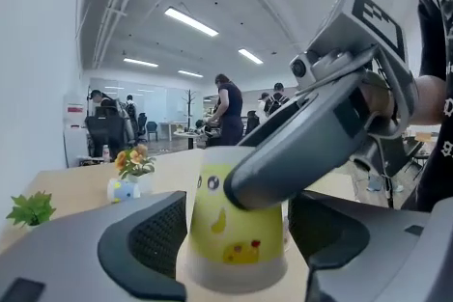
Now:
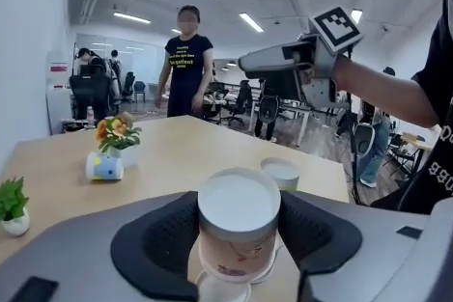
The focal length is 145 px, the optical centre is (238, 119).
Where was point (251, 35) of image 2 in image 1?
[251, 68]
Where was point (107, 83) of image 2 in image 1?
[121, 123]
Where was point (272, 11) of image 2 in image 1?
[268, 42]
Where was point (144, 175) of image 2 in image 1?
hidden
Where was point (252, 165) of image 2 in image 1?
hidden
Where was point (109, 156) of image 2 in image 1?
[128, 182]
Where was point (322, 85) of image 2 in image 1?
moved
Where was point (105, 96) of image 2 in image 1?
[120, 136]
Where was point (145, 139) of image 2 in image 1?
[159, 168]
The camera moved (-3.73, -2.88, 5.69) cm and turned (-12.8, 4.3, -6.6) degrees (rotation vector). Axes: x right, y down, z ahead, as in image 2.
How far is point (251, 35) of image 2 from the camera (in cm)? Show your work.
In image 1: (251, 68)
Lens distortion: too large to triangulate
Depth by eye ≈ 504.3 cm
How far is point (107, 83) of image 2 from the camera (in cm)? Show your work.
In image 1: (121, 123)
Lens distortion: too large to triangulate
Depth by eye ≈ 136.6 cm
